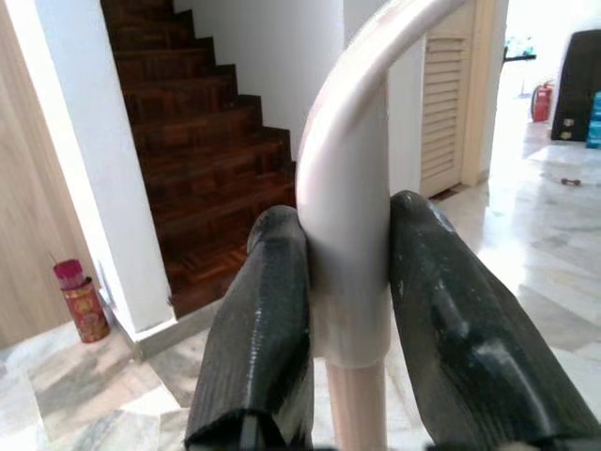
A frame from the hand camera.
The camera sees pixel (112, 429) at a depth of 0.992 m.
Pixel (128, 316) appears at a camera distance of 1.187 m.
The photo places pixel (90, 368) at a depth of 1.209 m.
Pixel (400, 261) sits 0.077 m from the camera.
Comparing how far pixel (563, 381) and pixel (49, 175) are from the camera, the nearer is pixel (563, 381).
The distance between the lens and pixel (100, 323) is 1.330 m.
